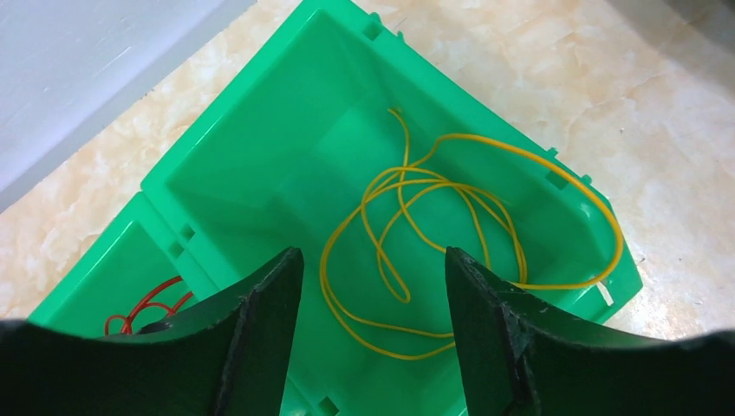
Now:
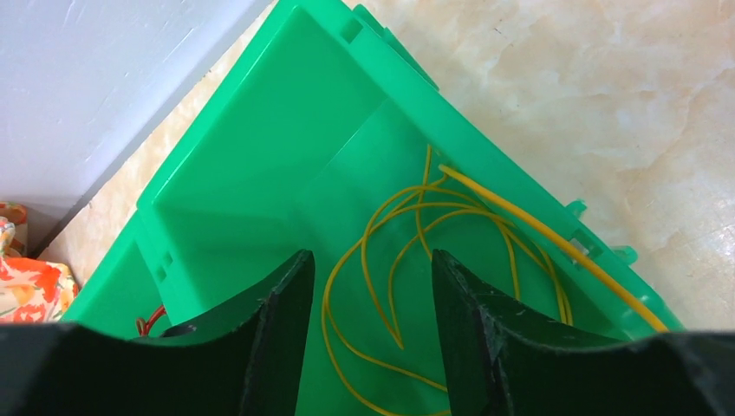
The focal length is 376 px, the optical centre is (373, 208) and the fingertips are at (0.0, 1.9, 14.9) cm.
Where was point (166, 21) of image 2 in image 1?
[102, 37]
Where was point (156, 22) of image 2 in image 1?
[90, 37]
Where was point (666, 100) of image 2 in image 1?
[554, 127]
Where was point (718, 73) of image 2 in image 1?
[582, 110]
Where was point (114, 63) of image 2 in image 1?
[33, 77]
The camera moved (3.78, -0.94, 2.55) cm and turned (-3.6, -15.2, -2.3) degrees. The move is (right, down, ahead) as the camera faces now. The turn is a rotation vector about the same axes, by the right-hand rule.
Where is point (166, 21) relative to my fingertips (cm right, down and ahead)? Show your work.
Same point in image 1: (102, 37)
Lens distortion: small
Without the rotation = (102, 37) rotated by (3.6, 15.2, 2.3) degrees = (233, 25)
Parallax in x = 233 − 166 = 67 px
Pixels from centre = 233 − 373 = -140 px
Depth = (focal length × move right − pixels from centre × move ahead) / parallax = (376 × 3.78 − (-140) × 2.55) / 67 = (1421.28 − (-357)) / 67 = 1778.28 / 67 = 26.5 cm
Right of the camera ≈ -14.8 cm
Down from the camera ≈ -13.3 cm
From the fingertips = (right, down, depth) − fingertips = (-14.8, -13.3, 26.5) − (0.0, 1.9, 14.9) = (-14.8, -15.2, 11.6) cm
Between the fingers? no
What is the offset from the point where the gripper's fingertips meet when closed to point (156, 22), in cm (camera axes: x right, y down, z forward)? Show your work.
Same point in image 1: (90, 37)
Lens distortion: small
Without the rotation = (90, 37) rotated by (3.6, 15.2, 2.3) degrees = (224, 26)
Parallax in x = 224 − 156 = 68 px
Pixels from centre = 224 − 373 = -149 px
Depth = (focal length × move right − pixels from centre × move ahead) / parallax = (376 × 3.78 − (-149) × 2.55) / 68 = (1421.28 − (-379.95)) / 68 = 1801.23 / 68 = 26.5 cm
Right of the camera ≈ -15.5 cm
Down from the camera ≈ -13.3 cm
From the fingertips = (right, down, depth) − fingertips = (-15.5, -13.3, 26.5) − (0.0, 1.9, 14.9) = (-15.5, -15.2, 11.6) cm
Between the fingers? no
